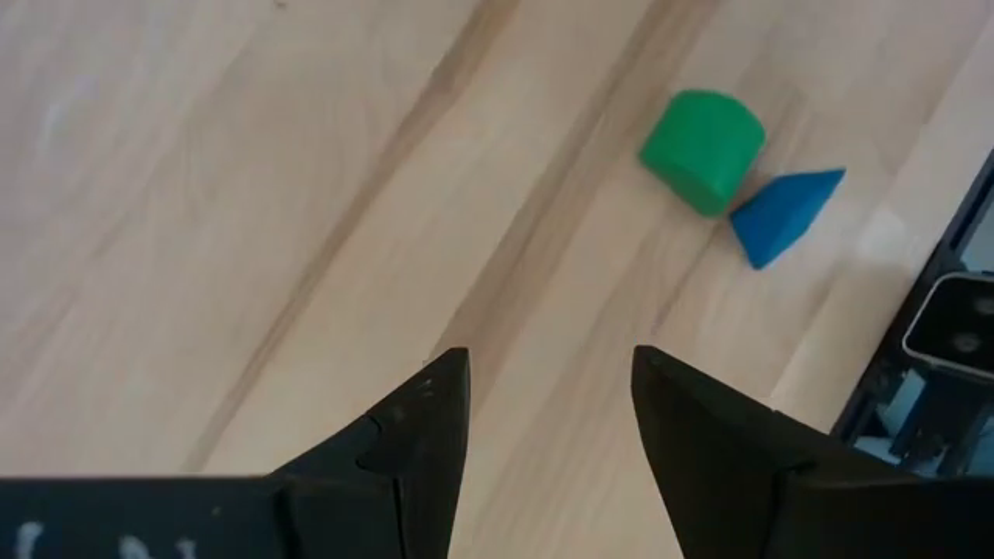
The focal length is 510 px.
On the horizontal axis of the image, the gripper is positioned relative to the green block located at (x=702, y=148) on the left.
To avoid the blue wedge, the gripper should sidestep left.
